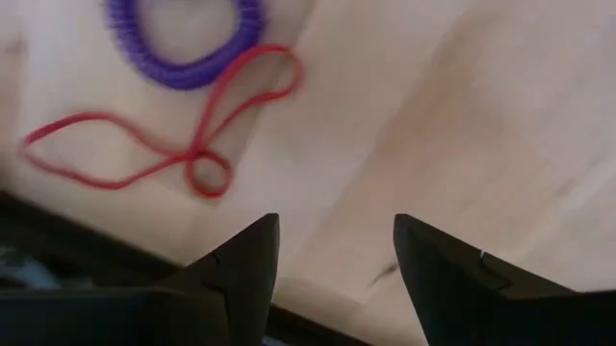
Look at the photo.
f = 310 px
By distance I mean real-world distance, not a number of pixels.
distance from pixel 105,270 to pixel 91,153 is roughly 5.5 centimeters
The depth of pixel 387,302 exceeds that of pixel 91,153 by 2.9 centimeters.
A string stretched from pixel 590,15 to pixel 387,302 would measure 14.6 centimeters.
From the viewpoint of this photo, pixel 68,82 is 12.4 centimeters away.
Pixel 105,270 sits 14.5 centimeters from the camera.
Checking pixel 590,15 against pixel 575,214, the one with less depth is pixel 590,15.
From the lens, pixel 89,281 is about 14.3 centimeters away.
